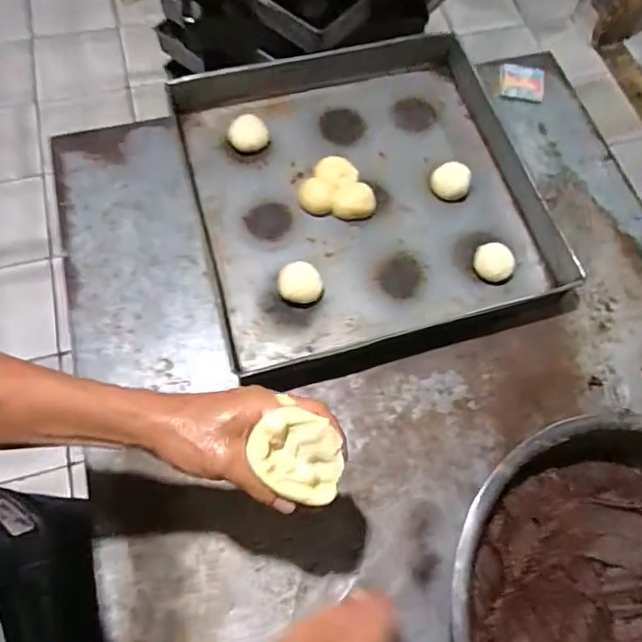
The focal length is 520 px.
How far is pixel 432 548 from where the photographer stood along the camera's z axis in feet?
1.888

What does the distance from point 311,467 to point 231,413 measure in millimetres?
71

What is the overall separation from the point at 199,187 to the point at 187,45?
593 mm

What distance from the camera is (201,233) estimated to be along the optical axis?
0.729 metres

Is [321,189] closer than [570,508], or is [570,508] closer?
[570,508]

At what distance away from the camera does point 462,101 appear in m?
0.829

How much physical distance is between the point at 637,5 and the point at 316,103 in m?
1.675

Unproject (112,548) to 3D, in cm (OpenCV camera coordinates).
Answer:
(-22.3, 24.4, 56.5)

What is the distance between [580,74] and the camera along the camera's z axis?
6.374 feet

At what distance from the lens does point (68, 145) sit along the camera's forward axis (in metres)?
0.760

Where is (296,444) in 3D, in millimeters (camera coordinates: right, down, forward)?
(-18, 91, 385)

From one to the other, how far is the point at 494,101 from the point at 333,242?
0.368 m

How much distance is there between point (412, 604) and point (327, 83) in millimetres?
746

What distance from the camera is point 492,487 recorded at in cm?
48.3

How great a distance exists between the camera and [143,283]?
67.8 centimetres

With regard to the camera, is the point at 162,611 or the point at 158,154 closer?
the point at 162,611

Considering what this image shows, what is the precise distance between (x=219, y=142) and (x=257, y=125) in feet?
0.205

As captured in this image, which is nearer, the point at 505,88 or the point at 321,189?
the point at 321,189

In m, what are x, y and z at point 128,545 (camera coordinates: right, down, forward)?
(-0.208, 0.242, 0.568)

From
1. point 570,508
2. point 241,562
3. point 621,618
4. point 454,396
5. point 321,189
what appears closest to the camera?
point 621,618

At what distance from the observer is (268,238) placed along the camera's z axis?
2.367 ft

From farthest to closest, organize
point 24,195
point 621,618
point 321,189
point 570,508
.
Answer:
point 24,195, point 321,189, point 570,508, point 621,618

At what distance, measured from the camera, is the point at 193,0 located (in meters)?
1.007
